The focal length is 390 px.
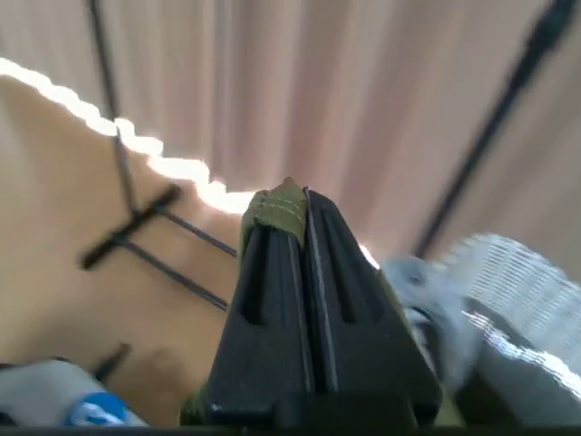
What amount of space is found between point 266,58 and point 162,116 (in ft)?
1.406

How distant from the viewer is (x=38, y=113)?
1338 mm

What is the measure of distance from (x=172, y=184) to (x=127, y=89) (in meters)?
0.313

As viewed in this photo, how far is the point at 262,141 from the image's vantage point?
1064 millimetres

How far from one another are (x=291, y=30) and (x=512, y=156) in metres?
0.522

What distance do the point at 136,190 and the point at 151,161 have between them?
0.131 m

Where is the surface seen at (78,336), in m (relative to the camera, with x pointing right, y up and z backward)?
(-0.488, -0.272, -0.877)

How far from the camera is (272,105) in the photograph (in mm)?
976

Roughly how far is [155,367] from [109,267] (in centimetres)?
30.3

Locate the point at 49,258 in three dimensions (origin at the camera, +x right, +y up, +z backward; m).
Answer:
(-0.629, -0.106, -0.991)

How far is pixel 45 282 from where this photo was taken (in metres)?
0.950

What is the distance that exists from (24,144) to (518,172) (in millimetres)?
1402

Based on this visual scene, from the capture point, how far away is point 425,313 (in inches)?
18.43

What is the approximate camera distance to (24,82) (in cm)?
138.2

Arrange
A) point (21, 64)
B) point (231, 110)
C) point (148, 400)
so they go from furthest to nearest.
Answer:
point (21, 64), point (231, 110), point (148, 400)

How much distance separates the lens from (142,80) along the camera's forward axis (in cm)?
111.0

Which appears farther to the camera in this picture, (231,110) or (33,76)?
(33,76)

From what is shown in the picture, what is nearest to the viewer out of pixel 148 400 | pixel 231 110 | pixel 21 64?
pixel 148 400

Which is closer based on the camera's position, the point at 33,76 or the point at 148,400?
the point at 148,400

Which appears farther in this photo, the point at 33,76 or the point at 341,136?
the point at 33,76

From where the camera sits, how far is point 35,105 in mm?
1360

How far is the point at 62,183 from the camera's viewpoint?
45.34 inches

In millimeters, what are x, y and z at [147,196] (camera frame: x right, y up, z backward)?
(-424, 63, -1152)
